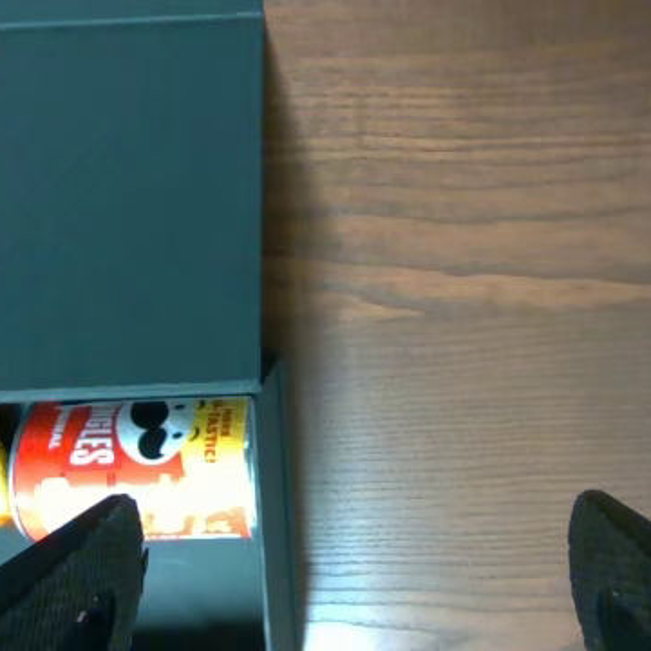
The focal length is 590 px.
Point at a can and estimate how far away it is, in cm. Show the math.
Location: (158, 451)
Edges: (9, 472), (250, 467)
Size in pixels = sqrt((250 - 9)**2 + (472 - 467)**2) = 241 px
Real size ~ 9.8 cm
Depth = focal length * real size / size in pixels = 590 * 9.8 / 241 = 24.0 cm
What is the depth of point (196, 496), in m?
0.237
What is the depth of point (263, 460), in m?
0.239
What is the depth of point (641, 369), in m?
0.308
